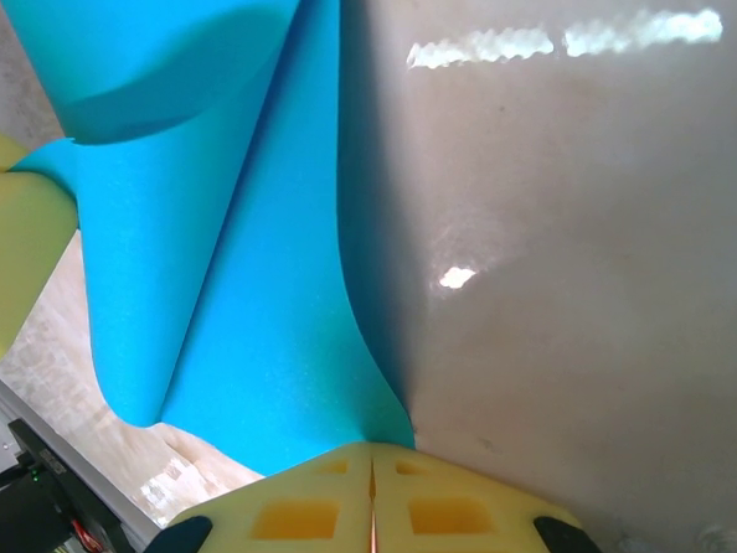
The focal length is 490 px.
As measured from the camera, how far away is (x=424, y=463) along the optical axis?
0.079 metres

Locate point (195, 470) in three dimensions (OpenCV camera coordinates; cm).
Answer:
(-6.2, 6.9, 17.3)

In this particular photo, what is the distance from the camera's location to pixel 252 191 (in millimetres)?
76

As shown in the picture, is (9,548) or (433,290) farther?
(9,548)

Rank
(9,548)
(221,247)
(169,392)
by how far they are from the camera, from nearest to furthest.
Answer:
(221,247)
(169,392)
(9,548)

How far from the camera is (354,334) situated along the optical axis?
7.8 centimetres

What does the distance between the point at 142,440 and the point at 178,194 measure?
0.170 metres

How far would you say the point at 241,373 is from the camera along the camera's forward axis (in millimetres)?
105

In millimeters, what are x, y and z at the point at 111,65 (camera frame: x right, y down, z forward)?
(-41, -34, 78)

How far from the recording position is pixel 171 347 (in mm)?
106

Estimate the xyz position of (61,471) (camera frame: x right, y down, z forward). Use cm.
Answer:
(-22.5, 14.3, 35.5)

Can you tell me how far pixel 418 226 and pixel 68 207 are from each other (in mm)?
76

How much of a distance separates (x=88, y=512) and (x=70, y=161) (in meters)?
0.330

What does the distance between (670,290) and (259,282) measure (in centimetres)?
6.3

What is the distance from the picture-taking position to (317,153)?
66 millimetres

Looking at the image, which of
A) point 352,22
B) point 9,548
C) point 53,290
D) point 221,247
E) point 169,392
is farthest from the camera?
point 9,548

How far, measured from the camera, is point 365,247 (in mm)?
72

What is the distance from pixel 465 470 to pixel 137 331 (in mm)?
68

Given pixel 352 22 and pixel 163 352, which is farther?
pixel 163 352

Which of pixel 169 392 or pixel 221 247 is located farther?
pixel 169 392

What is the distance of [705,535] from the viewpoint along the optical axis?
5.5 cm

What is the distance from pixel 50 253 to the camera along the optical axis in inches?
3.79

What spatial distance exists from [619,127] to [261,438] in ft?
0.328
